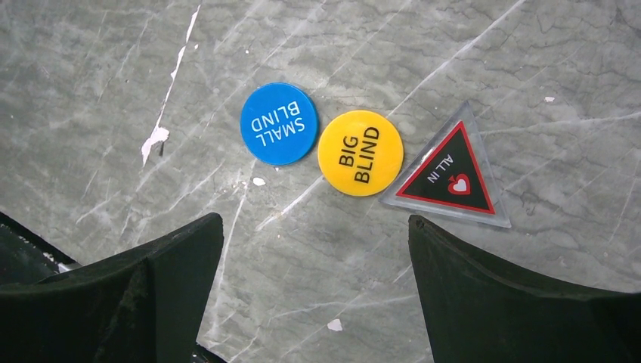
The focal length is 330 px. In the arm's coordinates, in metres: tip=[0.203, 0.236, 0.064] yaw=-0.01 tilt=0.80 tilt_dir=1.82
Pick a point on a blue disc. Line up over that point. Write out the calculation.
Blue disc: pixel (279, 117)
Going straight down, the gripper lands at: (340, 201)
Error right in the picture ≈ -0.037 m
Error up in the picture ≈ 0.052 m
Picture right, in the arm's axes = (cos(yaw), sin(yaw)) = (cos(-0.01), sin(-0.01)) = (1.000, -0.010)
Picture up, in the arm's axes = (-sin(yaw), cos(yaw)) = (0.010, 1.000)
Move = error right × picture right + error up × picture up = -0.037 × (1.000, -0.010) + 0.052 × (0.010, 1.000) = (-0.036, 0.052) m
Target = tip + move = (0.203, 0.236) + (-0.036, 0.052) = (0.167, 0.288) m
Length of the move = √((-0.036)² + 0.052²) = 0.063 m
Lined up before the move (within 0.02 m)? 0.063 ≥ 0.02, so no
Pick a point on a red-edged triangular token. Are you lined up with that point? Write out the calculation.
Red-edged triangular token: pixel (441, 187)
Going straight down, the gripper lands at: (340, 201)
Error right in the picture ≈ 0.058 m
Error up in the picture ≈ 0.012 m
Picture right, in the arm's axes = (cos(yaw), sin(yaw)) = (cos(-0.01), sin(-0.01)) = (1.000, -0.010)
Picture up, in the arm's axes = (-sin(yaw), cos(yaw)) = (0.010, 1.000)
Move = error right × picture right + error up × picture up = 0.058 × (1.000, -0.010) + 0.012 × (0.010, 1.000) = (0.058, 0.011) m
Target = tip + move = (0.203, 0.236) + (0.058, 0.011) = (0.261, 0.247) m
Length of the move = √(0.058² + 0.011²) = 0.059 m
Lined up (within 0.02 m)? 0.059 ≥ 0.02, so no
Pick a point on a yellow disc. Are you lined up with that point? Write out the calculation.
Yellow disc: pixel (359, 144)
Going straight down, the gripper lands at: (340, 201)
Error right in the picture ≈ 0.012 m
Error up in the picture ≈ 0.035 m
Picture right, in the arm's axes = (cos(yaw), sin(yaw)) = (cos(-0.01), sin(-0.01)) = (1.000, -0.010)
Picture up, in the arm's axes = (-sin(yaw), cos(yaw)) = (0.010, 1.000)
Move = error right × picture right + error up × picture up = 0.012 × (1.000, -0.010) + 0.035 × (0.010, 1.000) = (0.012, 0.035) m
Target = tip + move = (0.203, 0.236) + (0.012, 0.035) = (0.215, 0.271) m
Length of the move = √(0.012² + 0.035²) = 0.037 m
Lined up (within 0.02 m)? 0.037 ≥ 0.02, so no
